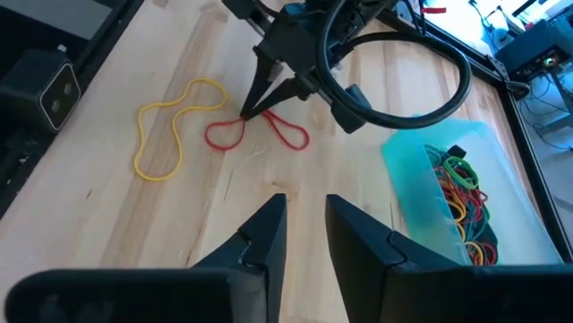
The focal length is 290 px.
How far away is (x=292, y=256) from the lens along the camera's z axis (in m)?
0.288

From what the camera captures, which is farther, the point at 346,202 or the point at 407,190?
the point at 407,190

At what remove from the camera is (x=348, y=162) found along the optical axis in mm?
376

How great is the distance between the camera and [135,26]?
32.5cm

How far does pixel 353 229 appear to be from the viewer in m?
0.079

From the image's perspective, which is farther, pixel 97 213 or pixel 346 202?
pixel 97 213

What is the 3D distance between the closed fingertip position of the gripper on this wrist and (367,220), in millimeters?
29

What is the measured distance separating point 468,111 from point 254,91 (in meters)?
0.482

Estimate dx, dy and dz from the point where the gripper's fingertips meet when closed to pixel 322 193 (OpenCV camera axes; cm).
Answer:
(3.3, 2.0, 22.8)

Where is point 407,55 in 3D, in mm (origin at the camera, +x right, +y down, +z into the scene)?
(243, -207, 573)

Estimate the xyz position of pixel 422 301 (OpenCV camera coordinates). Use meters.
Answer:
(0.024, 0.024, 0.050)

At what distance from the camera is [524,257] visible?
41.4 centimetres

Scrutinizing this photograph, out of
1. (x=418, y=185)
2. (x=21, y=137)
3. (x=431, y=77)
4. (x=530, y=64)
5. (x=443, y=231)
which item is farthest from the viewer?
(x=530, y=64)

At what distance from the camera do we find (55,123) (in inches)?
8.98

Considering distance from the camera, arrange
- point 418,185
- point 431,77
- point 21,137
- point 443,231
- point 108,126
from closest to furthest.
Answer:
point 21,137, point 108,126, point 443,231, point 418,185, point 431,77

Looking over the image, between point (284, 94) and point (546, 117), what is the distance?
3729mm

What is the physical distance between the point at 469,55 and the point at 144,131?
0.720m

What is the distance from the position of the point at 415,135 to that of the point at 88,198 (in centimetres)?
34.9

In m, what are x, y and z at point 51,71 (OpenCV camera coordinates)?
(-0.170, -0.065, 0.210)

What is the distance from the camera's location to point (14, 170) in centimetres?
22.0

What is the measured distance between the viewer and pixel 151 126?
0.283 meters

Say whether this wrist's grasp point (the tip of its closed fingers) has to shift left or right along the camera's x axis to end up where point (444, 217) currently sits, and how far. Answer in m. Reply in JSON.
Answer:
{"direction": "right", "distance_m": 0.167}

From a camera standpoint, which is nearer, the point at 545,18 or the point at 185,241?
the point at 185,241

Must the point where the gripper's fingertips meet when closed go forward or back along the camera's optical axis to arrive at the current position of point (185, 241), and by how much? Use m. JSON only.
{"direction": "forward", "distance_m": 0.142}

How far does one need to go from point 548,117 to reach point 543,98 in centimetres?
26.6

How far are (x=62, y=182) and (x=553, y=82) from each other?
4232 mm

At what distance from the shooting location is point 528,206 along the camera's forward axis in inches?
15.95
